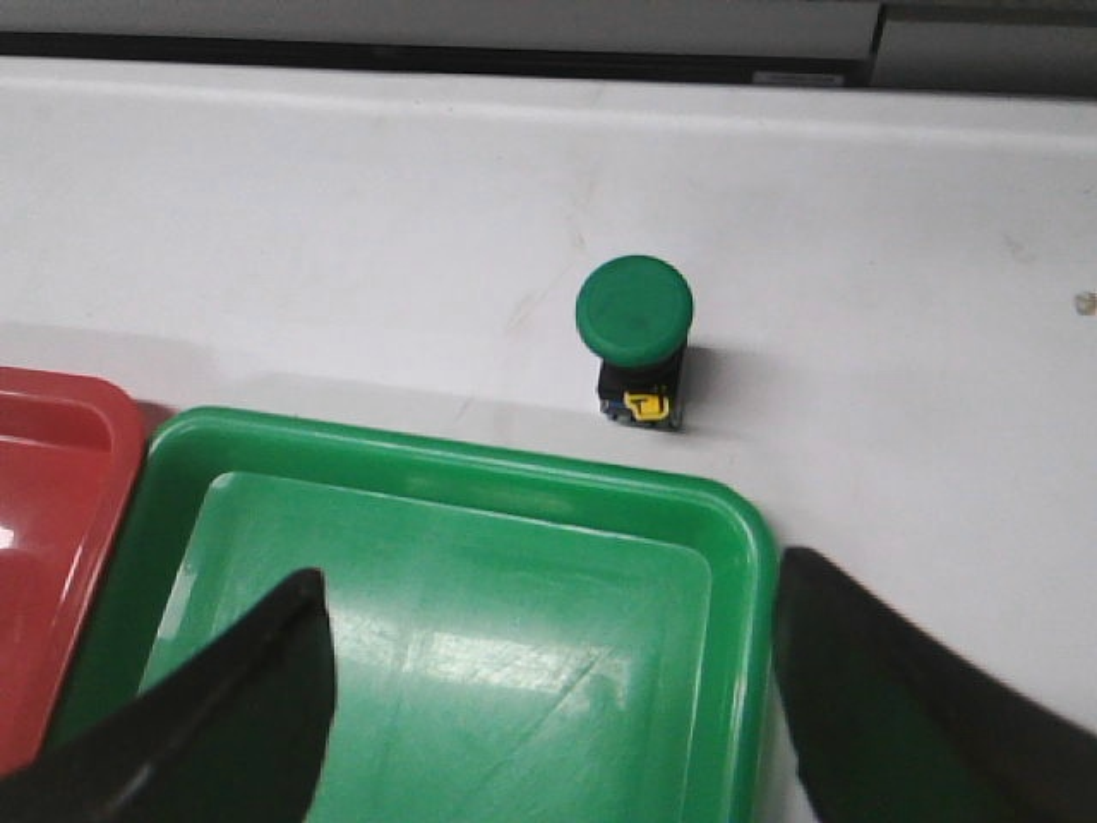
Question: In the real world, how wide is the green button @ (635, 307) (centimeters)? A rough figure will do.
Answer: 4 cm

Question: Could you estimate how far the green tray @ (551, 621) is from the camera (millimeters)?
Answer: 315 mm

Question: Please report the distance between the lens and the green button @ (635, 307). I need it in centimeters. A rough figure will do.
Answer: 27 cm

